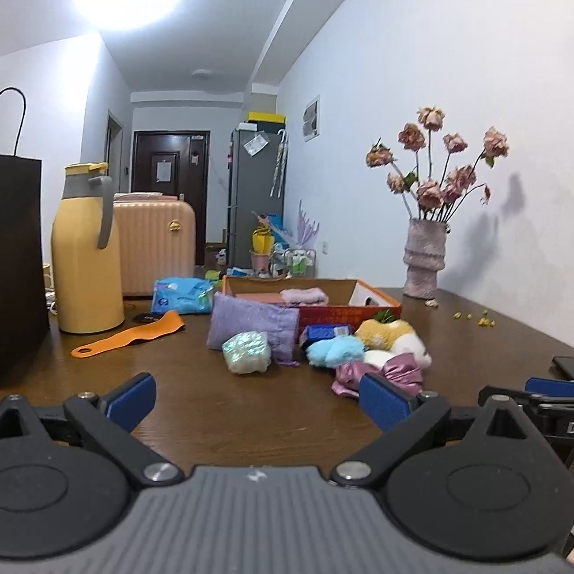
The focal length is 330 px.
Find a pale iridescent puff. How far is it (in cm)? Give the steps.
Position in the image: (247, 352)
Endpoints: (222, 355), (270, 350)
Size in the image = √((270 − 222)² + (355 − 350)²) = 48 px
Real size ≈ 6.6 cm
Distance = focal length × real size ÷ size in the image = 330 × 6.6 ÷ 48 = 45.4 cm
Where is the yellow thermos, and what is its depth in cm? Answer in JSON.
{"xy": [86, 252], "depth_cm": 51.2}
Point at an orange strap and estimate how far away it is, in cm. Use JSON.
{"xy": [128, 338], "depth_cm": 54.2}
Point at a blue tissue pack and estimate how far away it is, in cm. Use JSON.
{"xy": [183, 296], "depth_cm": 68.2}
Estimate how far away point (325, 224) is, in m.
2.281
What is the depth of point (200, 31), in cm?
236.7
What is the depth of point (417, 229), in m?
0.880
